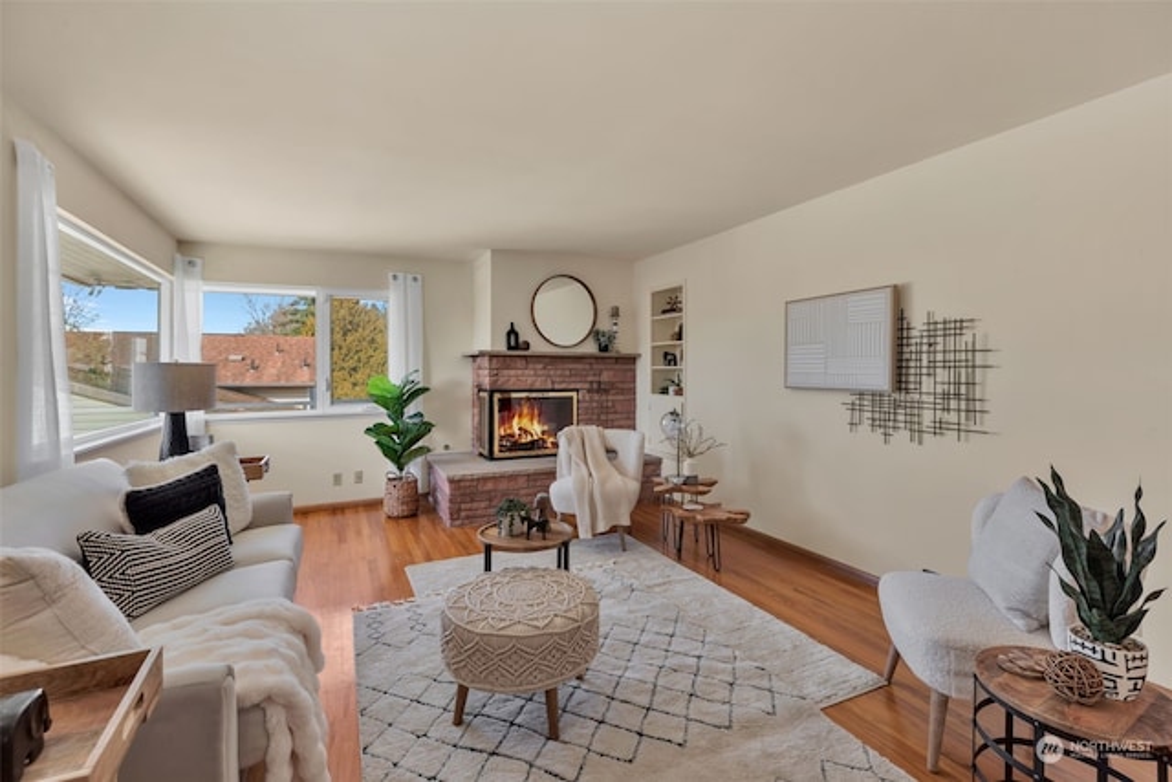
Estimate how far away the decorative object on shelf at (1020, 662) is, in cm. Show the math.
Edges: (997, 657), (1047, 666)
Real span ~ 14.3 cm
Apparent span = sqrt((1047 - 997)**2 + (666 - 657)**2) = 51 px
Focal length ~ 540 px
Depth = focal length * real span / apparent span = 540 * 14.3 / 51 = 151.4 cm
